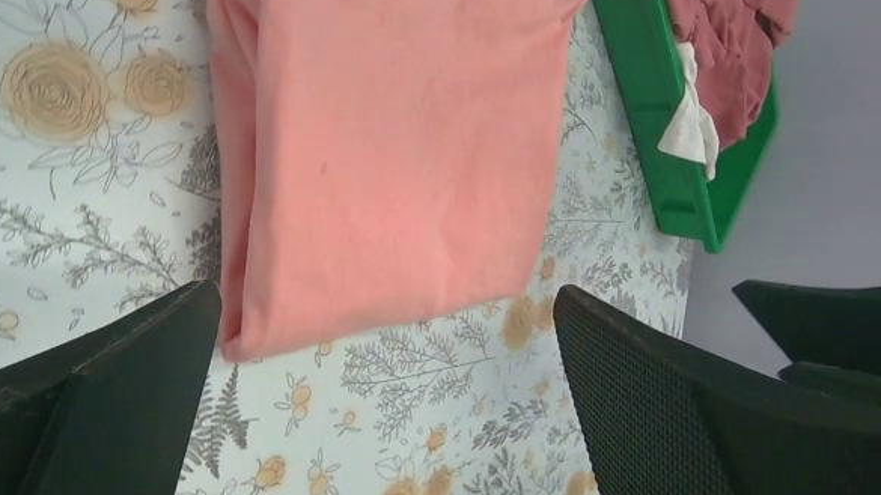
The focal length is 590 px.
In this image, how far are the gripper's fingertips from the pink cloth near (390, 53)?
a. 0.18 m
b. 0.35 m
a.
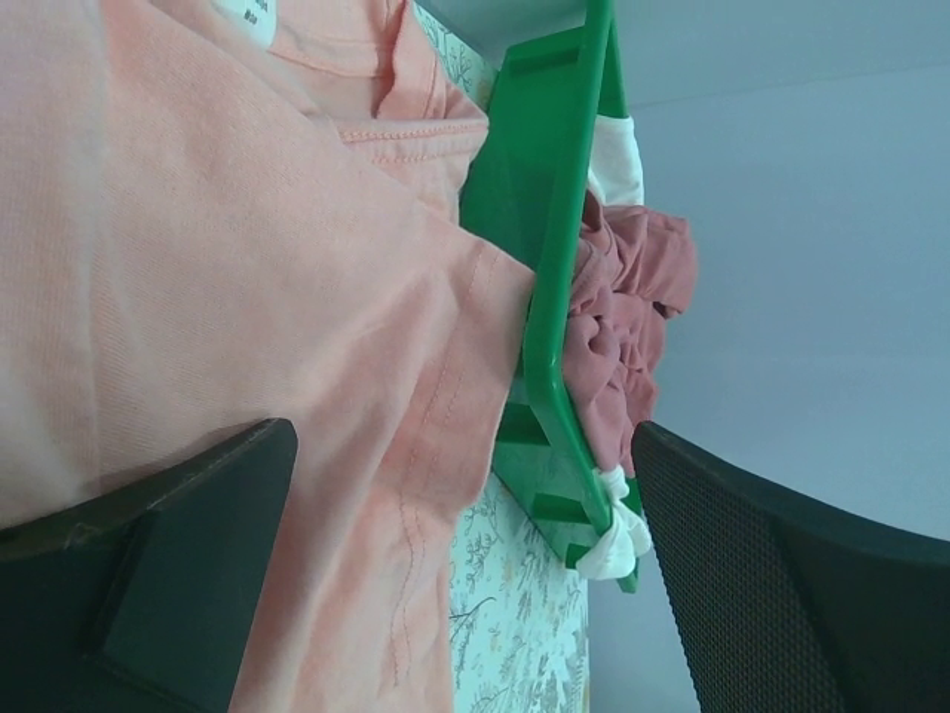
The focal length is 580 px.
In this image, how far are the gripper's fingertips from the green tray near (558, 80)?
a. 0.04 m
b. 0.22 m
c. 0.07 m
d. 0.12 m
b.
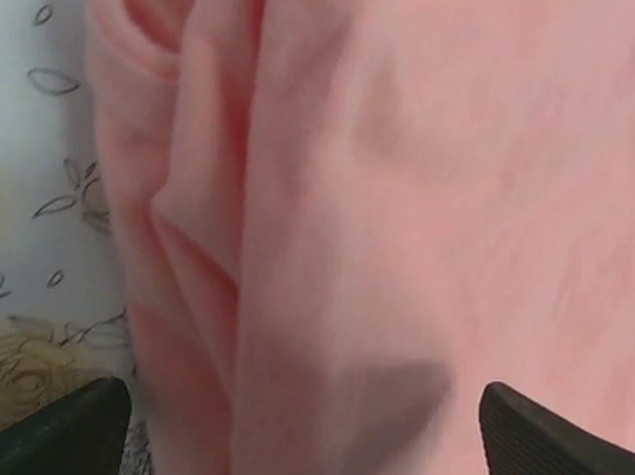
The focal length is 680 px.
In this image, how far are the gripper's fingertips from the pink cloth near (439, 144)?
a. 0.06 m
b. 0.19 m
c. 0.11 m
d. 0.03 m
a.
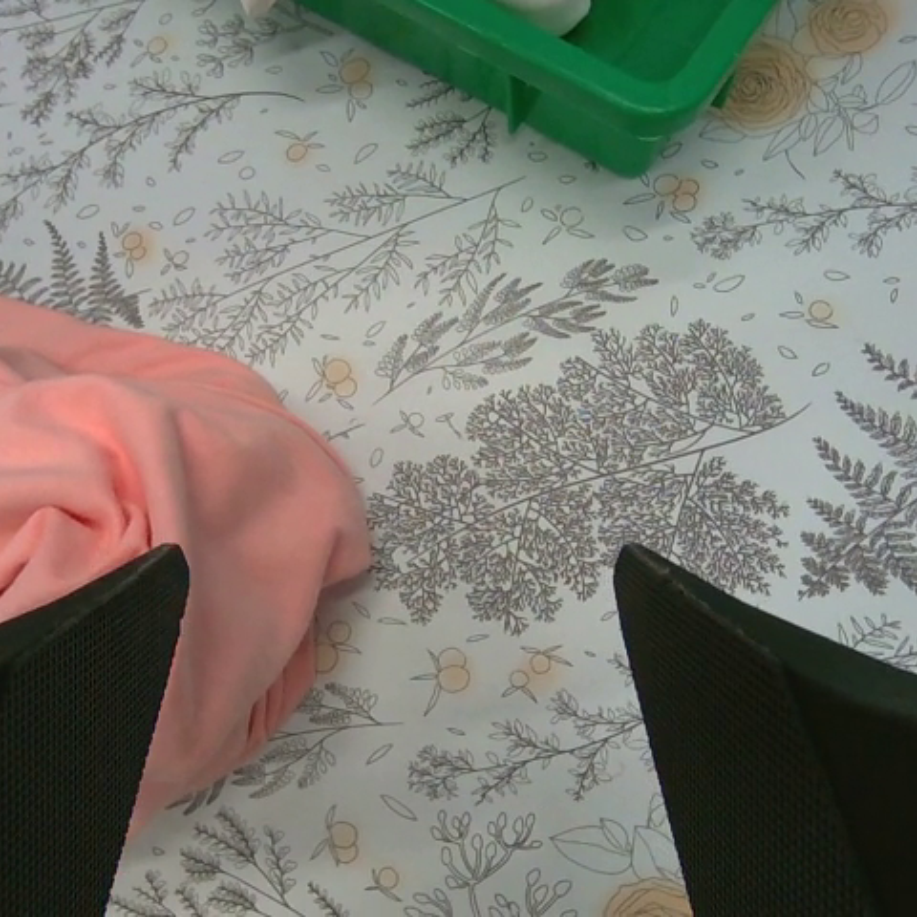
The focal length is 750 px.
In this image, how far are the gripper's fingertips from the green tray near (616, 86)?
a. 0.16 m
b. 0.06 m
c. 0.04 m
d. 0.10 m
a.
